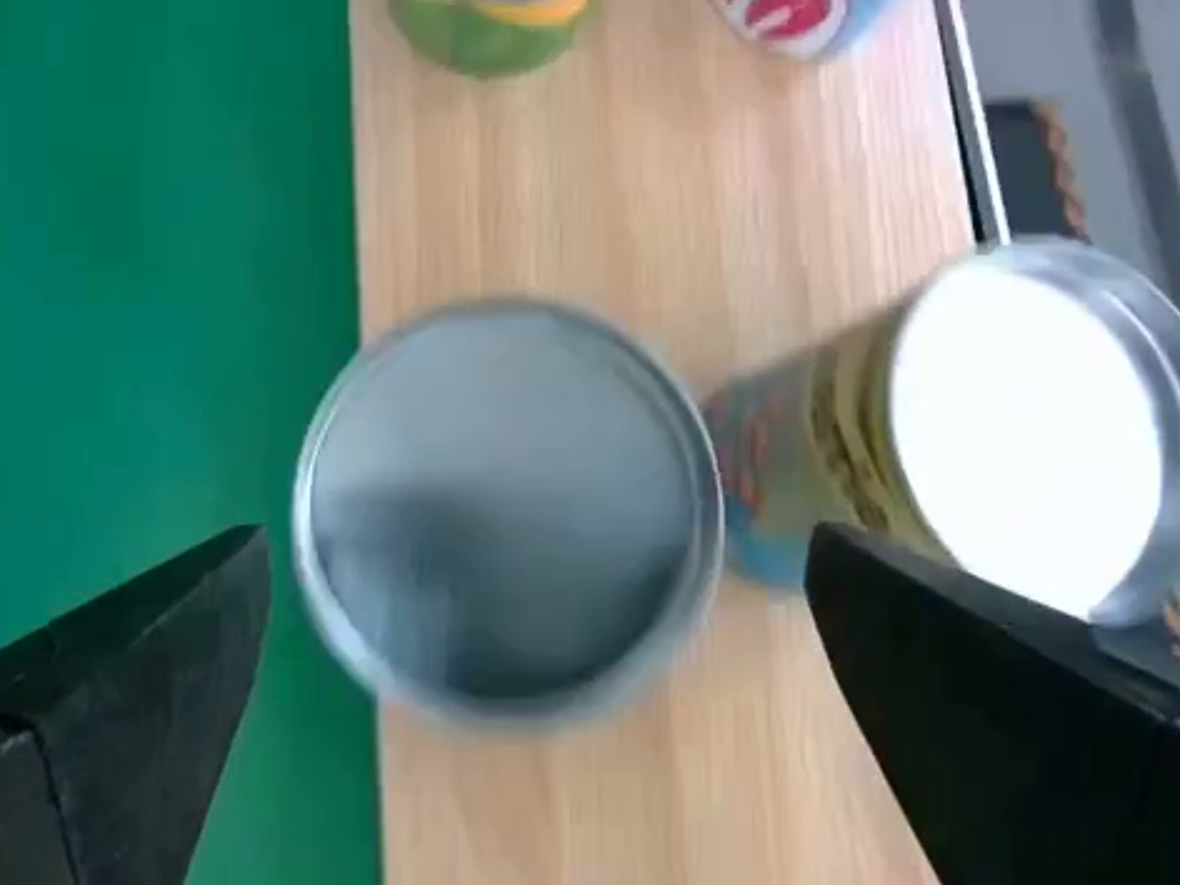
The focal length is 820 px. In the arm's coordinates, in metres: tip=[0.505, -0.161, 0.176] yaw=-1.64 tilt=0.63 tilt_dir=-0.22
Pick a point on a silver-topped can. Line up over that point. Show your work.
Silver-topped can: pixel (508, 508)
Going straight down, the gripper lands at: (528, 582)
Error right in the picture ≈ -0.003 m
Error up in the picture ≈ 0.012 m
Picture right, in the arm's axes = (cos(yaw), sin(yaw)) = (cos(-1.64), sin(-1.64)) = (-0.069, -0.998)
Picture up, in the arm's axes = (-sin(yaw), cos(yaw)) = (0.998, -0.069)
Move = error right * picture right + error up * picture up = -0.003 * (-0.069, -0.998) + 0.012 * (0.998, -0.069) = (0.012, 0.002) m
Target = tip + move = (0.505, -0.161) + (0.012, 0.002) = (0.517, -0.159) m
Distance to move = sqrt(0.012^2 + 0.002^2) = 0.012 m
Lined up to begin with (within 0.02 m)? 0.012 < 0.02, so yes
